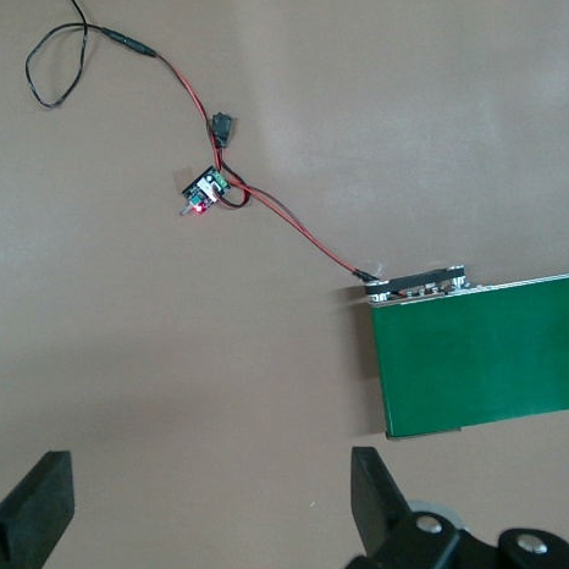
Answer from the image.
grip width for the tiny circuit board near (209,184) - 34 mm
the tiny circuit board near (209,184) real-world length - 64 mm
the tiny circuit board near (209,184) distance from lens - 560 mm
